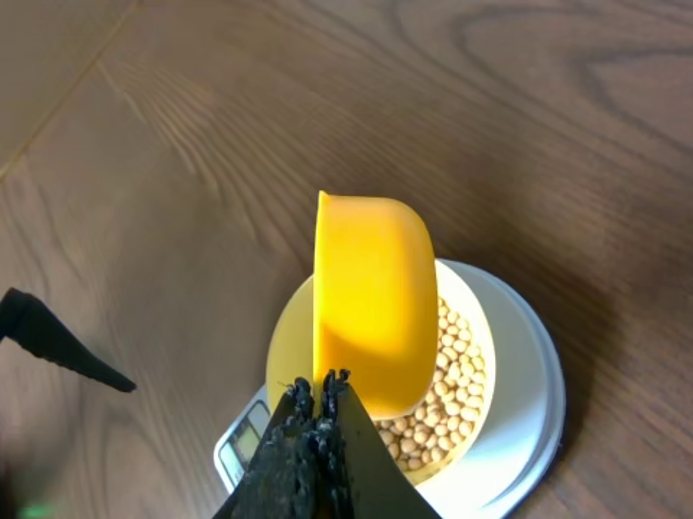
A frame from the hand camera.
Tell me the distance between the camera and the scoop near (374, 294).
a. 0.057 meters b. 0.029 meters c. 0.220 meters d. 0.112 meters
d.
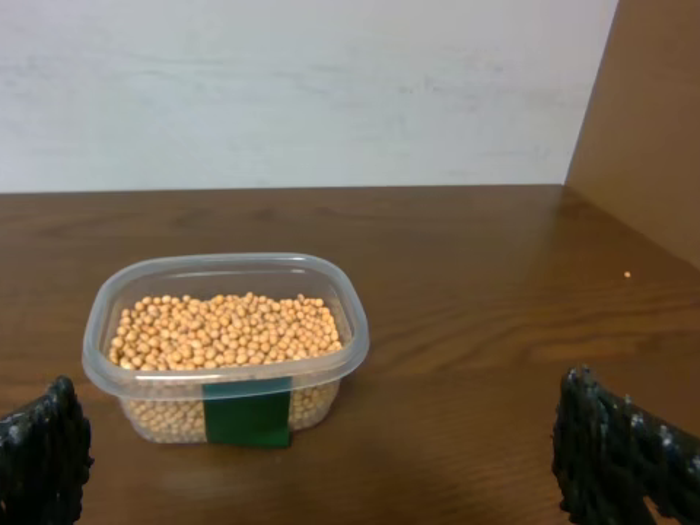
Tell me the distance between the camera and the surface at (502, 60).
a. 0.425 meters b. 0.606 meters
b.
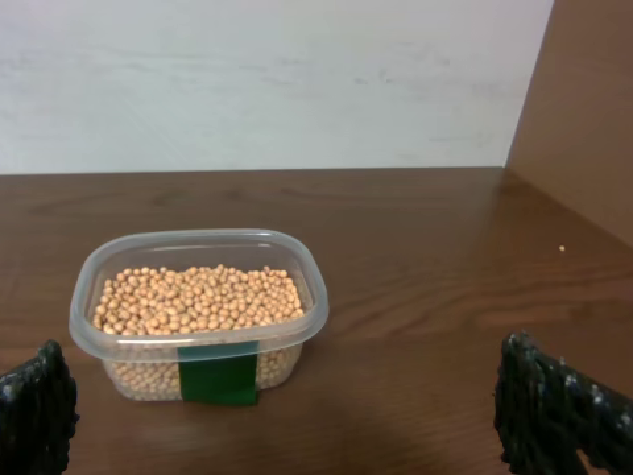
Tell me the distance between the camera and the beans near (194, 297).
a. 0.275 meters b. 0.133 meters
a.
